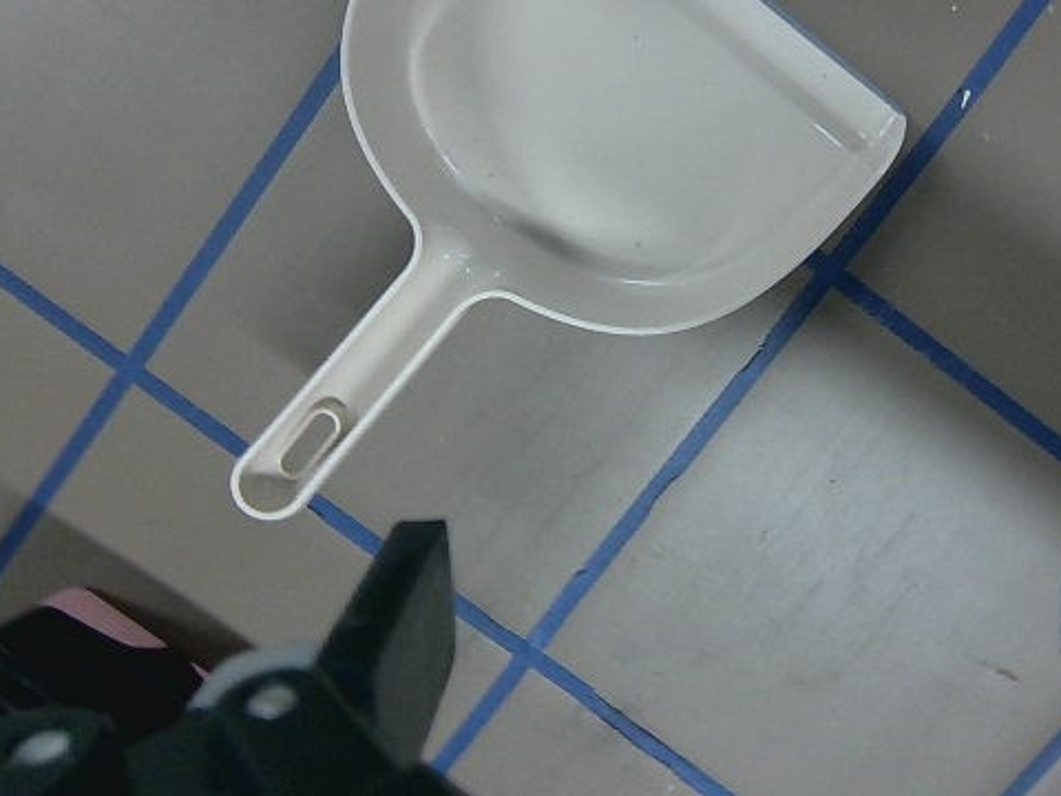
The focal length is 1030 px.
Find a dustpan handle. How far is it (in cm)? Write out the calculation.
Pixel: (310, 436)
Endpoints: (246, 511), (465, 260)
Size in pixels = sqrt((465 - 246)^2 + (511 - 260)^2) = 333 px
Real size: about 12.7 cm
Depth = focal length * real size / size in pixels = 1030 * 12.7 / 333 = 39.3 cm
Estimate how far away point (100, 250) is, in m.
0.484
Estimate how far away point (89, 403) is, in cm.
49.4
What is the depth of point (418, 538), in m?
0.134
